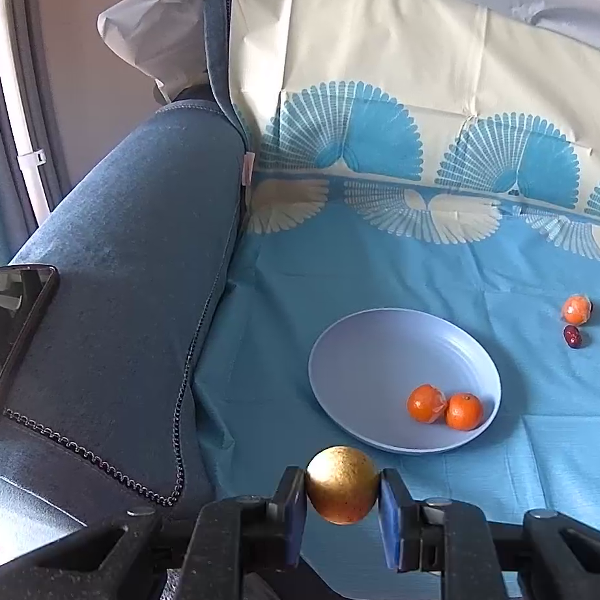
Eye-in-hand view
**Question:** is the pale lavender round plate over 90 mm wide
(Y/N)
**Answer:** Y.

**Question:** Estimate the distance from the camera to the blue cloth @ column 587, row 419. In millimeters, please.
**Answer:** 485 mm.

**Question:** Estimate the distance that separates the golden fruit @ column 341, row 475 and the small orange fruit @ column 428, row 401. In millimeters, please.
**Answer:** 328 mm.

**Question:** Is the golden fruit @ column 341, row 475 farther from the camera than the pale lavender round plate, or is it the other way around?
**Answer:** The pale lavender round plate.

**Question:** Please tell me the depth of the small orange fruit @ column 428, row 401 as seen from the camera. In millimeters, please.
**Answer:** 453 mm.

